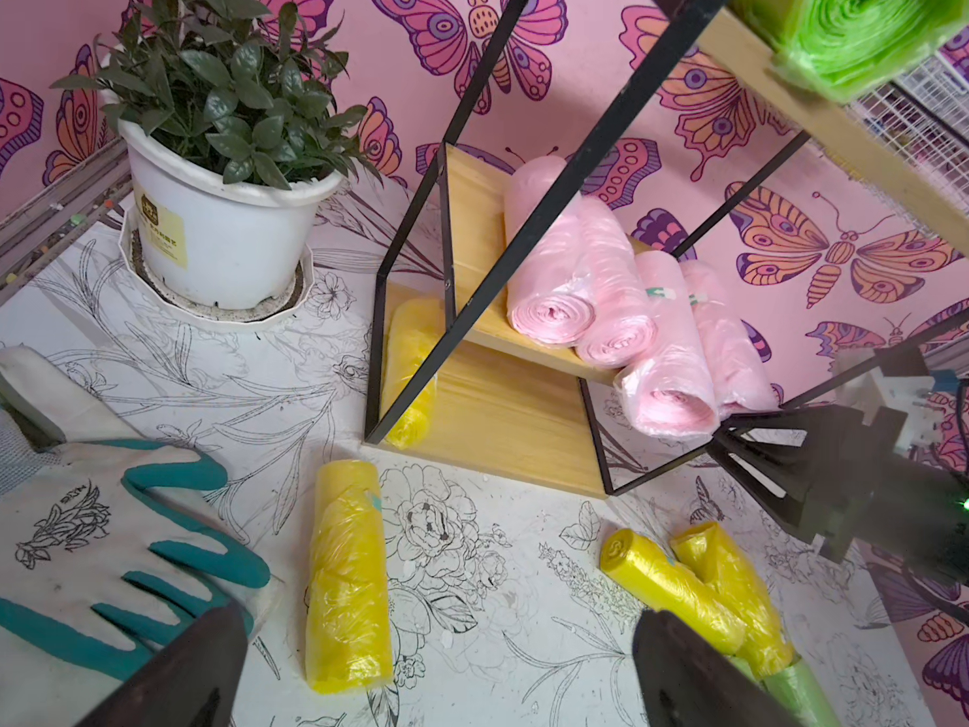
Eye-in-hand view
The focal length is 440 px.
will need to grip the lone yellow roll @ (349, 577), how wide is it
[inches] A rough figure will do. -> That'd be about 2 in.
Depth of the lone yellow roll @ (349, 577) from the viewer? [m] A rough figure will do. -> It's 0.29 m away.
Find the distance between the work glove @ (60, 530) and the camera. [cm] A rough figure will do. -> That's 25 cm.
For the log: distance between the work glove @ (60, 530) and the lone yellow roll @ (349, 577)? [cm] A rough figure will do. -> roughly 17 cm
